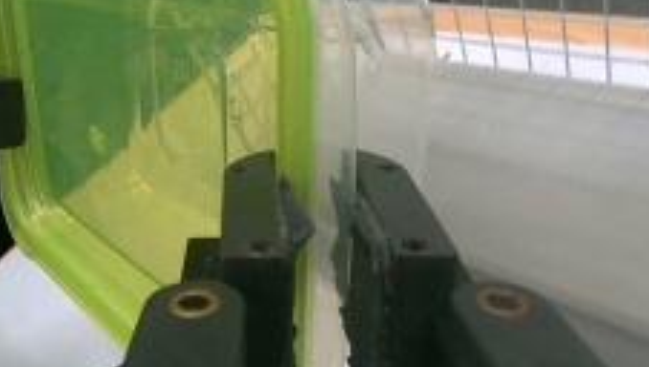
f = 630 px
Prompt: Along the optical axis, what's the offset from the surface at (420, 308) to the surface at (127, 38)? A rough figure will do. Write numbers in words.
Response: eleven centimetres

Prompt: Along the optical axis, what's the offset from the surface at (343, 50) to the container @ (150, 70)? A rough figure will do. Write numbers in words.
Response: eight centimetres

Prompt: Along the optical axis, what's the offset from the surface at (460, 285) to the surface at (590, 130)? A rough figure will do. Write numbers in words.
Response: thirty-one centimetres

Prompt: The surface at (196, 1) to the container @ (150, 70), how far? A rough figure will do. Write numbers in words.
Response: three centimetres

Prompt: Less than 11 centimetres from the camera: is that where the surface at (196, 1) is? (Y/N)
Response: N

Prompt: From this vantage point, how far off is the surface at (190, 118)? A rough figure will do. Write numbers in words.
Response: eighteen centimetres

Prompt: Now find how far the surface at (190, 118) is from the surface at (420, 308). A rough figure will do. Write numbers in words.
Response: twelve centimetres

